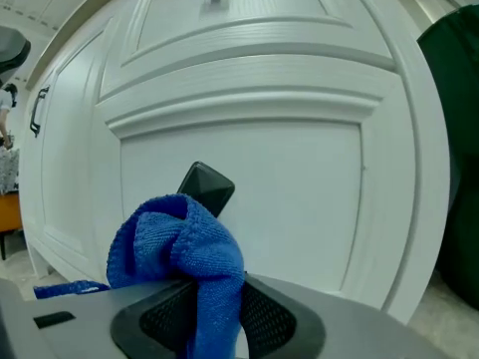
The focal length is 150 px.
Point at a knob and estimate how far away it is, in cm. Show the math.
Location: (204, 185)
Edge pixels: (185, 174), (227, 201)
Apparent size = √((227 - 185)² + (201 - 174)²) = 50 px
Physical size ≈ 3.0 cm
Distance from the camera = focal length × physical size / apparent size = 150 × 3.0 / 50 = 9.0 cm
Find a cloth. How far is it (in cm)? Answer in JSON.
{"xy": [183, 255], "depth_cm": 7.4}
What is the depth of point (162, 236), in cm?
7.7
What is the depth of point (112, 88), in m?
0.118
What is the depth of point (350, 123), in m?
0.075
